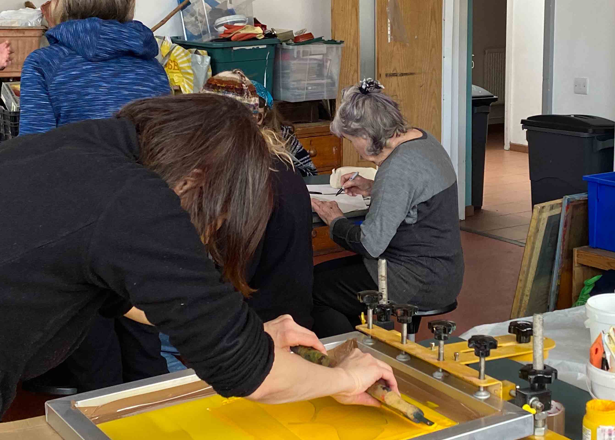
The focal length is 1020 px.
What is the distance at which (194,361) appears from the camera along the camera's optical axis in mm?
1270

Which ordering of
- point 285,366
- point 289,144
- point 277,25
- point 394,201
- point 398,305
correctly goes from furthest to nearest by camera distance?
point 277,25, point 289,144, point 394,201, point 398,305, point 285,366

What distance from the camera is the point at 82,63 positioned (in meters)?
2.90

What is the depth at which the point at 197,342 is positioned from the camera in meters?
1.25

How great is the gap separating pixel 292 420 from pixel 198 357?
0.41m

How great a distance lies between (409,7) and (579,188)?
1866 millimetres

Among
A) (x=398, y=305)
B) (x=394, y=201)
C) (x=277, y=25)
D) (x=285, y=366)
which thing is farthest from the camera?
(x=277, y=25)

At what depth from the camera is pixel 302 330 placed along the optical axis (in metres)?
1.75

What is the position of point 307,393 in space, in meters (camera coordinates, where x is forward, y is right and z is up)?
(1.45, 0.00, -0.25)

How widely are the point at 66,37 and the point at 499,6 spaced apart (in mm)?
8372

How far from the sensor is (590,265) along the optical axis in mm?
4205

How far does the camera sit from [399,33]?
6.51m

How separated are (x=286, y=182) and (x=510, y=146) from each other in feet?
24.4

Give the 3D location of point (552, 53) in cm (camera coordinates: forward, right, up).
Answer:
(614, 149, 101)

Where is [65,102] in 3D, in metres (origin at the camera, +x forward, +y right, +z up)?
(2.93, -0.68, 0.33)

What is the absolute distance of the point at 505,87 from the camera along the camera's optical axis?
33.3 ft

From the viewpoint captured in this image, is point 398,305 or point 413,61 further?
point 413,61

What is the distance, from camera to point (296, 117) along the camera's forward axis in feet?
20.8

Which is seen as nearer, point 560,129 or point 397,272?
point 397,272

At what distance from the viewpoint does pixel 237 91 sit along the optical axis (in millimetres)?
3997

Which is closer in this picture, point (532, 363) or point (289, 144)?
point (532, 363)

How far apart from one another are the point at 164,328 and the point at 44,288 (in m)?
0.15

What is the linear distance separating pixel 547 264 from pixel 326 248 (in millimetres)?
939
